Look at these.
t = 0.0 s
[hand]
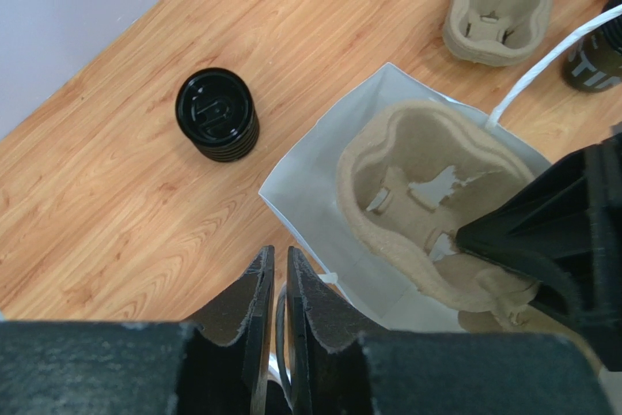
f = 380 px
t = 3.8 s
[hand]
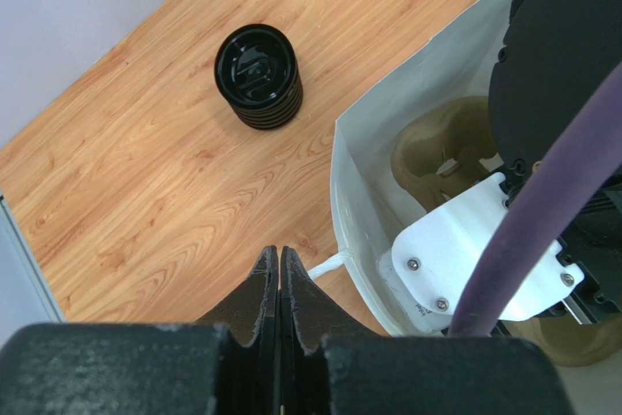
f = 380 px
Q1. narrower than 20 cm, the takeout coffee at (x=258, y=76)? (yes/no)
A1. Yes.

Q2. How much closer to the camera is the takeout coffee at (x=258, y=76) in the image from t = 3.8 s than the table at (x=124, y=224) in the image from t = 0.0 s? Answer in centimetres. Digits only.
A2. 10.2

